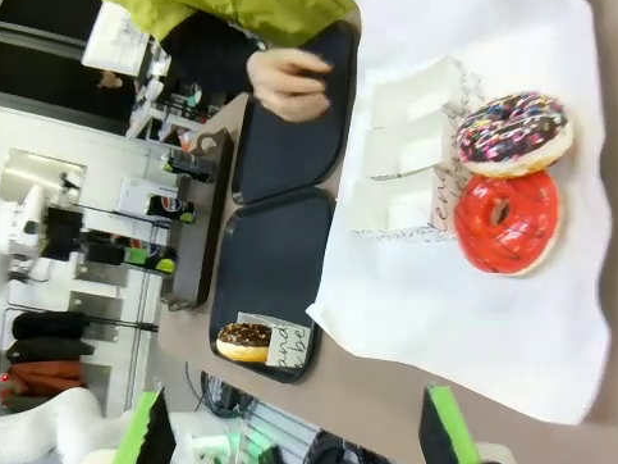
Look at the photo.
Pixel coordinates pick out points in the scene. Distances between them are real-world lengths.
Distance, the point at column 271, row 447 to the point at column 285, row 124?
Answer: In the real scene, the point at column 271, row 447 and the point at column 285, row 124 are separated by 23.9 in, point to point.
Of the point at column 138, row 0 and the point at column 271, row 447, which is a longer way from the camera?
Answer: Out of the point at column 138, row 0 and the point at column 271, row 447, the one further from the camera is the point at column 271, row 447.
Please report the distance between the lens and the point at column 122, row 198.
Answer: From the viewpoint of this photo, the point at column 122, row 198 is 142.3 in away.
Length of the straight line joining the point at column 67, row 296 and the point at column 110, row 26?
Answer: The estimated distance from the point at column 110, row 26 to the point at column 67, row 296 is 84.7 in.
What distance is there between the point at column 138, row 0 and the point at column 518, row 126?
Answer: The distance separating the point at column 138, row 0 and the point at column 518, row 126 is roughly 26.1 in.
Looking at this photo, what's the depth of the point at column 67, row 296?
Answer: From the look of it, the point at column 67, row 296 is 132.4 in from the camera.
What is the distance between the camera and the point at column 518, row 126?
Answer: Seen from the camera, the point at column 518, row 126 lies at a depth of 11.8 in.
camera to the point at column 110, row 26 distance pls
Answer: The z-distance from the camera to the point at column 110, row 26 is 93.1 in.
